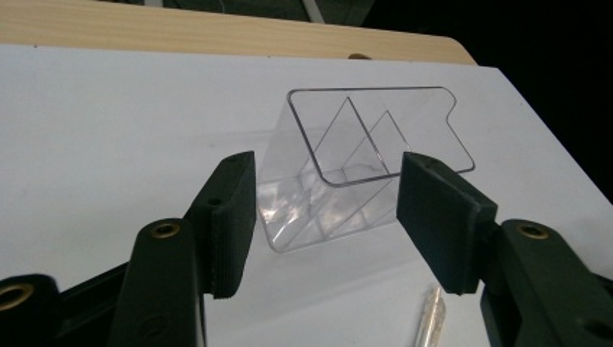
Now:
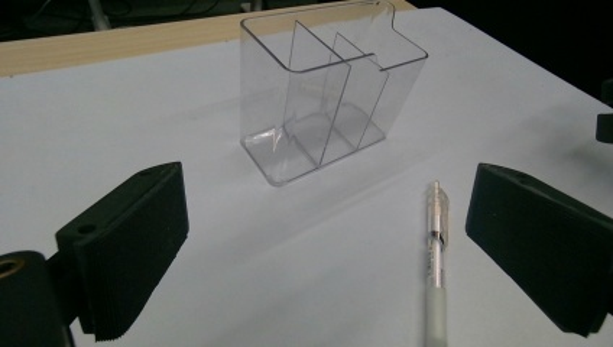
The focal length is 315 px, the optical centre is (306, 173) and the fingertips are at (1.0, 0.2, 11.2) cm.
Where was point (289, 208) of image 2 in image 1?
[283, 280]
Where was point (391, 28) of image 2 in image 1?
[445, 119]
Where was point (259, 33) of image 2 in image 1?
[302, 111]
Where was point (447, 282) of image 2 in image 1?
out of view
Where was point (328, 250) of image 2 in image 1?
[310, 340]
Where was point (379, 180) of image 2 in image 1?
[382, 267]
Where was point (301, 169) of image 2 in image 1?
[307, 237]
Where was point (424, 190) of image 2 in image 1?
[424, 291]
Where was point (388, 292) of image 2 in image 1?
out of view
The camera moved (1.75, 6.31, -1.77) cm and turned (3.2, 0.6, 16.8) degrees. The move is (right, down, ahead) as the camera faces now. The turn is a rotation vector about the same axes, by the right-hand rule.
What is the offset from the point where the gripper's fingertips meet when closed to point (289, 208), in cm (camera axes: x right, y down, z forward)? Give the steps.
Same point in image 1: (283, 280)
Lens distortion: small
Without the rotation = (283, 280) rotated by (-3.2, -0.6, -16.8) degrees = (314, 302)
Disparity in y = 302 - 208 = 94 px
Pixels from centre = 302 - 173 = 129 px
Depth = (focal length · move down - pixels from centre · move ahead) / disparity = (315 · 6.31 - 129 · (-1.77)) / 94 = (1987.65 - (-228.33)) / 94 = 2215.98 / 94 = 23.6 cm
Right of the camera = (x - centre x) · depth / focal length = (289 - 306) · 23.6 / 315 = -1.3 cm
Down from the camera = (y - centre y) · depth / focal length = (208 - 173) · 23.6 / 315 = 2.6 cm
Offset = (right, down, depth) - fingertips = (-1.3, 2.6, 23.6) - (1.0, 0.2, 11.2) = (-2.3, 2.4, 12.4) cm
Is that point where the fingertips would close? no
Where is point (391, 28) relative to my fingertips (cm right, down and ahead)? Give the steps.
Same point in image 1: (445, 119)
Lens distortion: small
Without the rotation = (445, 119) rotated by (-3.2, -0.6, -16.8) degrees = (421, 100)
Disparity in y = 100 - 28 = 72 px
Pixels from centre = 100 - 173 = -73 px
Depth = (focal length · move down - pixels from centre · move ahead) / disparity = (315 · 6.31 - (-73) · (-1.77)) / 72 = (1987.65 - 129.21) / 72 = 1858.44 / 72 = 25.8 cm
Right of the camera = (x - centre x) · depth / focal length = (391 - 306) · 25.8 / 315 = 7.0 cm
Down from the camera = (y - centre y) · depth / focal length = (28 - 173) · 25.8 / 315 = -11.9 cm
Offset = (right, down, depth) - fingertips = (7.0, -11.9, 25.8) - (1.0, 0.2, 11.2) = (6.0, -12.1, 14.6) cm
Is that point where the fingertips would close? no
